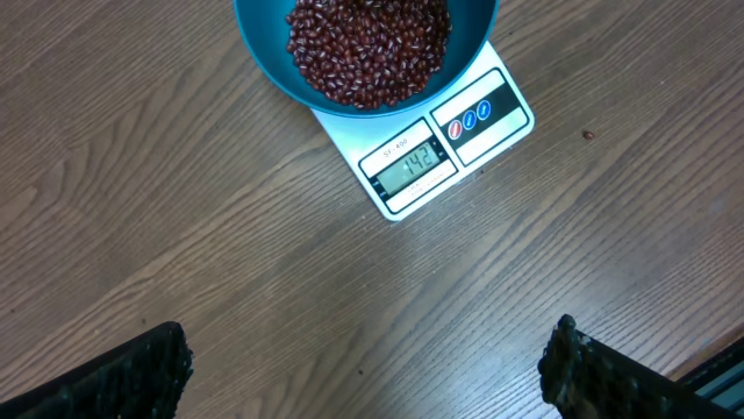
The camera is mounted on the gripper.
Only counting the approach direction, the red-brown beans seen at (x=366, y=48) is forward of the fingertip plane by 23.2 centimetres.
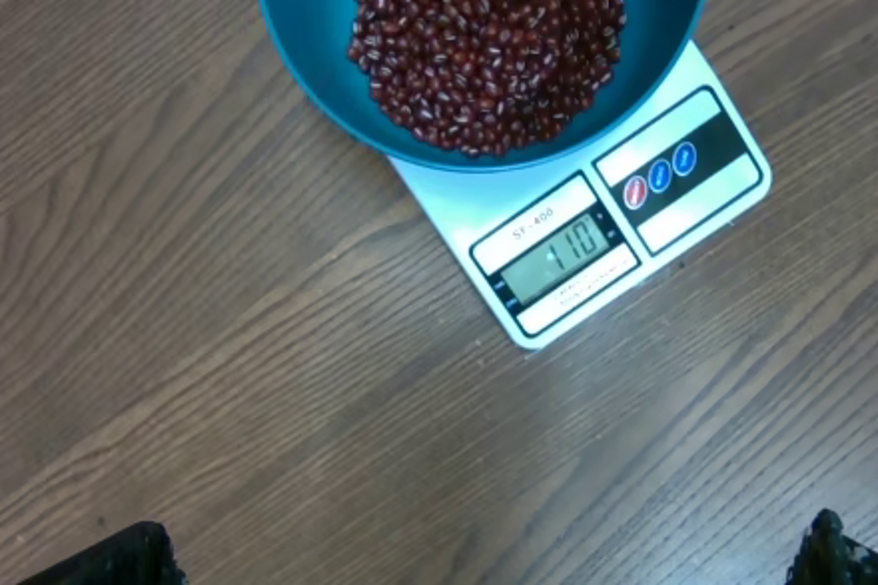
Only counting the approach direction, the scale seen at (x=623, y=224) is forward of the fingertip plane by 24.1 centimetres.
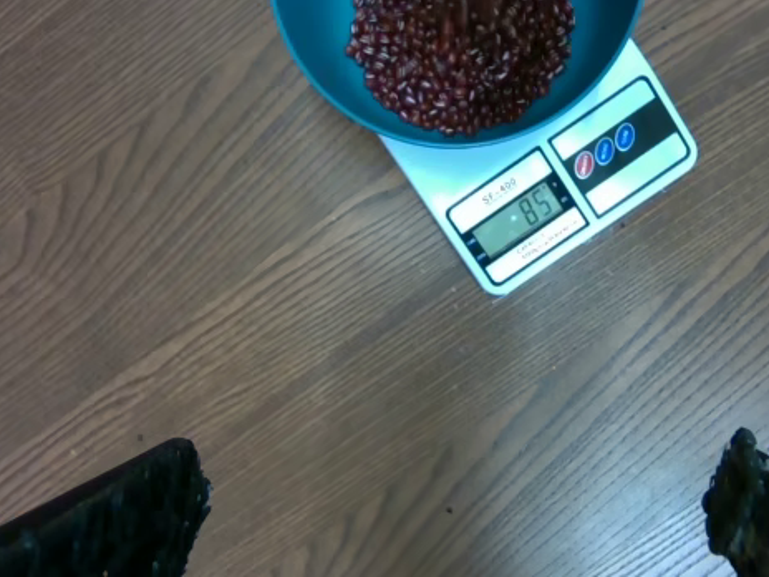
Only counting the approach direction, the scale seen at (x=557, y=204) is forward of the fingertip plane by 23.7 centimetres.
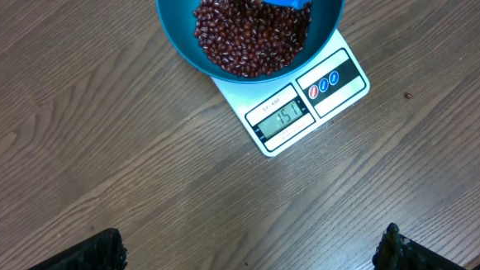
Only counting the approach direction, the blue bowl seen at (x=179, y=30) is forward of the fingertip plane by 22.1 centimetres.
